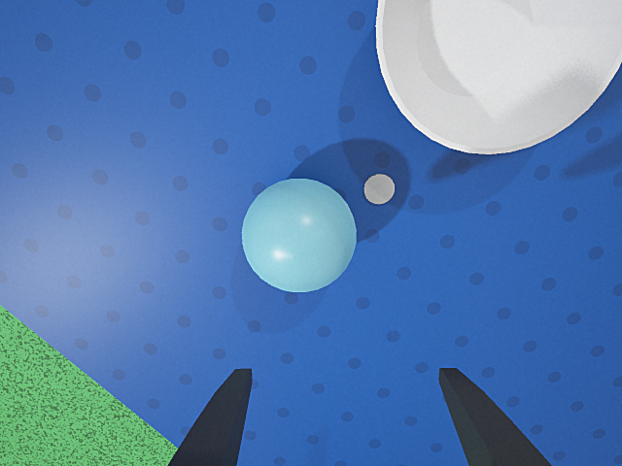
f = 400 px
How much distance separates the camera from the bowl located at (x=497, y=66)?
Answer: 0.230 m
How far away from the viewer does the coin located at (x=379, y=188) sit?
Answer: 0.256 m
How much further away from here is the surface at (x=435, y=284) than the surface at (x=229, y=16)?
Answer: 0.054 m
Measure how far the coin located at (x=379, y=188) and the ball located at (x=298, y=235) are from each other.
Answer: 0.081 m
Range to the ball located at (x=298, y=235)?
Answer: 0.200 m
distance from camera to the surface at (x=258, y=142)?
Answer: 0.249 m
